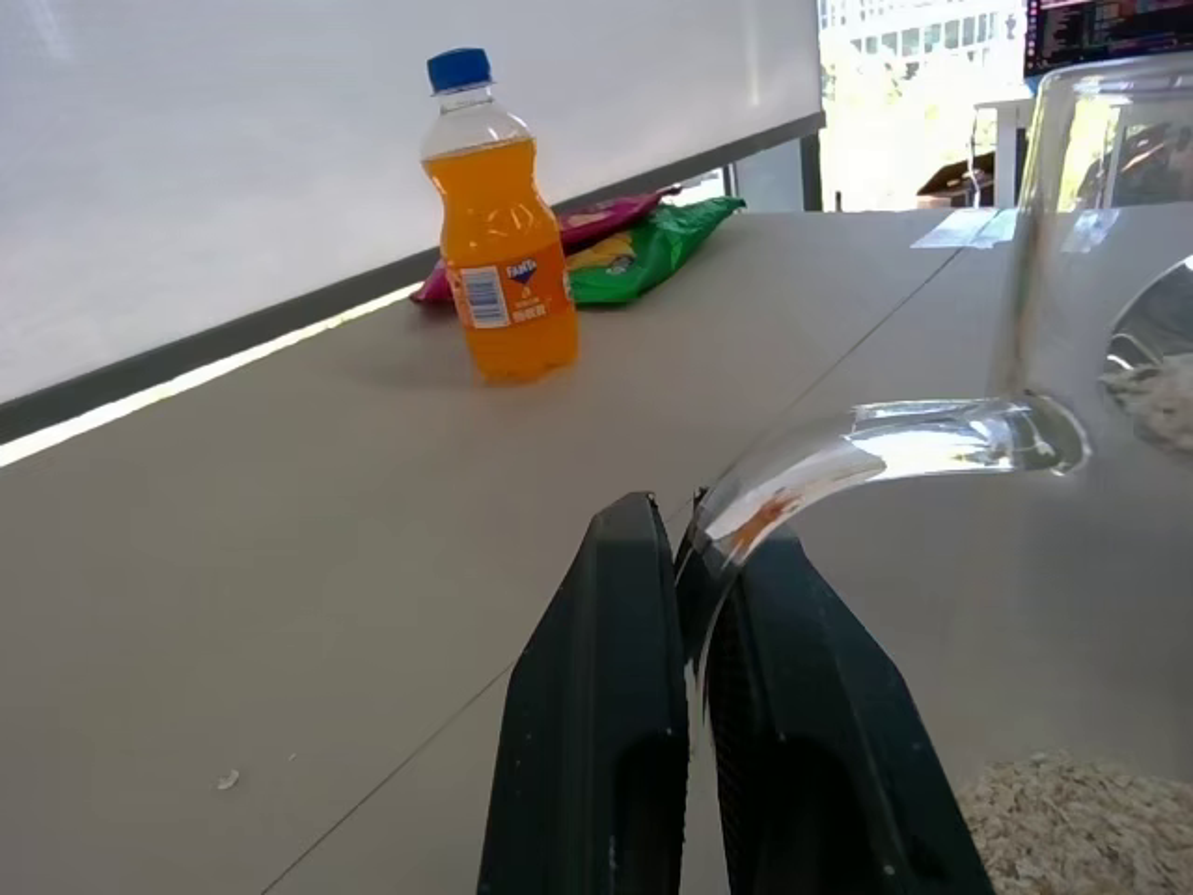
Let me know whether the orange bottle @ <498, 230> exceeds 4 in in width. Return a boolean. false
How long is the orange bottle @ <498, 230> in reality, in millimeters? 167
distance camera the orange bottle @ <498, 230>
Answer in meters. 0.374
